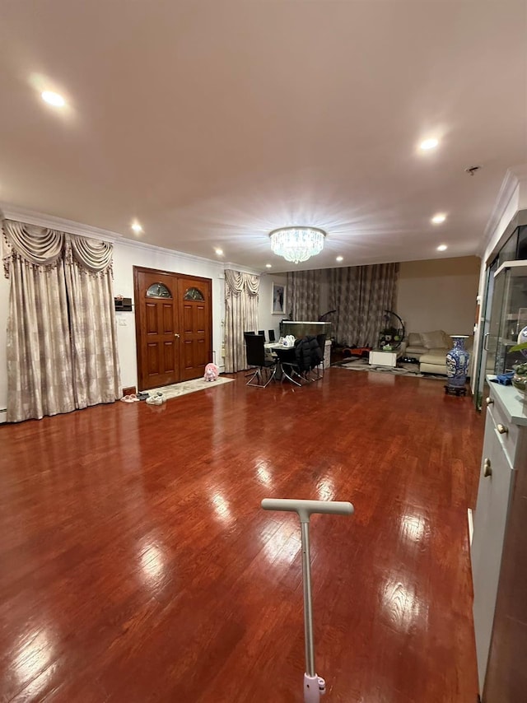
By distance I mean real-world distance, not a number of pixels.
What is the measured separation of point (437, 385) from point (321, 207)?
4356mm

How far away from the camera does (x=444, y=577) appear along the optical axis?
1.55 metres

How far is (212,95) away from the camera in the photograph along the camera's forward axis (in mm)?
1567

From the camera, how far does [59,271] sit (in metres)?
3.84

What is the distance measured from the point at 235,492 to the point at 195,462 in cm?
62

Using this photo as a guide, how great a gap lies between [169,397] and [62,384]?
148 centimetres

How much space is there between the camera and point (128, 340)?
484 cm

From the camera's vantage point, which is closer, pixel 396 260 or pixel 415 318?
pixel 396 260

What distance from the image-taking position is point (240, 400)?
4.71 m

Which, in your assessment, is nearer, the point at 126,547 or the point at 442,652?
the point at 442,652

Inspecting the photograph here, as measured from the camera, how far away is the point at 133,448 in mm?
2992

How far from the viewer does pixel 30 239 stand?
139 inches

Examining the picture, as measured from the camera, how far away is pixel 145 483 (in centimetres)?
237

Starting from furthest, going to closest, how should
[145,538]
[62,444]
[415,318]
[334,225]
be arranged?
[415,318], [334,225], [62,444], [145,538]

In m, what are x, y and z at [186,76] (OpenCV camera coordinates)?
(-0.38, -1.35, 1.45)

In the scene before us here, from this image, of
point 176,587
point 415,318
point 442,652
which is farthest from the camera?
point 415,318

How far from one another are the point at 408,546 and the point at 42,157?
366 cm

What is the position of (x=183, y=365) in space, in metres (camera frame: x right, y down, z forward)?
(-1.60, 0.27, 5.88)

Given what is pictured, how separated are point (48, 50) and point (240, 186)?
5.11 feet

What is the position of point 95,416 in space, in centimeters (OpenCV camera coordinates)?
(-222, 86, 391)

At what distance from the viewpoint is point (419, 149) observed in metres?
2.03

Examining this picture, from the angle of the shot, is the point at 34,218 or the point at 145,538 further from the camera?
the point at 34,218

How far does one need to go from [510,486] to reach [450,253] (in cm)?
571
